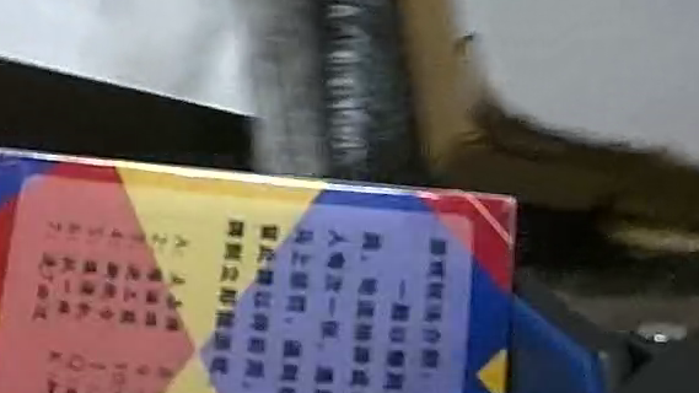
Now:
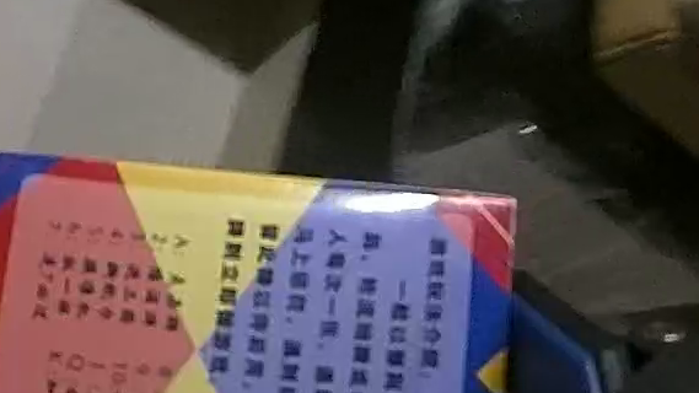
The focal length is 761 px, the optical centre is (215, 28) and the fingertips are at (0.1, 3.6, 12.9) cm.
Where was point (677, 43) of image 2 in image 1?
[484, 138]
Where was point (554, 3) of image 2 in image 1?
[390, 143]
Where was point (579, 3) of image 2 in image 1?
[408, 134]
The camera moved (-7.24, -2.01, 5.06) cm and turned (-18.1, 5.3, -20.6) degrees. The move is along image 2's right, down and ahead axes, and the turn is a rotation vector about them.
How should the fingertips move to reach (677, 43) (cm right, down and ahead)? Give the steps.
Same point in image 1: (484, 138)
Lens distortion: too large to triangulate
Depth by eye ≈ 18.4 cm
Right of the camera ≈ 12.9 cm
Down from the camera ≈ 0.4 cm
Offset = (right, down, depth) - fingertips = (12.9, 0.4, 18.4) - (0.1, 3.6, 12.9) = (12.8, -3.2, 5.5) cm
Would the fingertips close on that exact spot? no
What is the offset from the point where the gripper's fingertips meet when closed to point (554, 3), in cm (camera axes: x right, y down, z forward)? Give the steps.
Same point in image 1: (390, 143)
Lens distortion: too large to triangulate
Depth by eye ≈ 20.3 cm
Right of the camera ≈ 9.7 cm
Down from the camera ≈ -0.7 cm
Offset = (right, down, depth) - fingertips = (9.7, -0.7, 20.3) - (0.1, 3.6, 12.9) = (9.6, -4.3, 7.4) cm
Would the fingertips close on that exact spot? no
